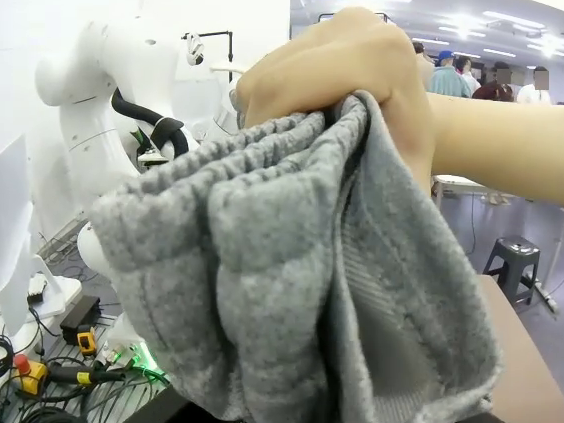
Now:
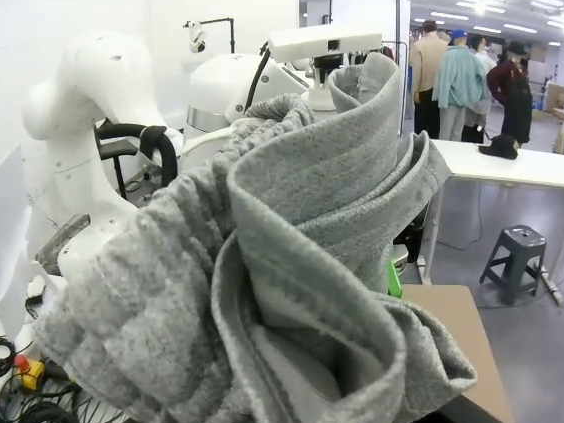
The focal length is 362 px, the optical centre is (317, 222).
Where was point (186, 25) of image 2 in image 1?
[184, 37]
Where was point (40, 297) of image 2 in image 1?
[40, 296]
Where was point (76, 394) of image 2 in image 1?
[84, 398]
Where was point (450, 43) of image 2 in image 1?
[437, 64]
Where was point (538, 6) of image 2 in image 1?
[520, 29]
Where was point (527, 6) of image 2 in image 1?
[509, 29]
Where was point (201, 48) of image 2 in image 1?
[199, 60]
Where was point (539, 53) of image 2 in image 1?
[518, 76]
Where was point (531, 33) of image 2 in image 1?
[510, 57]
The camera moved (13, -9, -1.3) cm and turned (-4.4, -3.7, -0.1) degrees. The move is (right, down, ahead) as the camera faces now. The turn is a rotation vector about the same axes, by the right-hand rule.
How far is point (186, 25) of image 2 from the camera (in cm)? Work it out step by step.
In image 1: (184, 37)
Lens distortion: too large to triangulate
Depth ≈ 218.1 cm
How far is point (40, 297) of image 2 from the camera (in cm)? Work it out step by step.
In image 1: (40, 296)
Lens distortion: too large to triangulate
Depth ≈ 89.0 cm
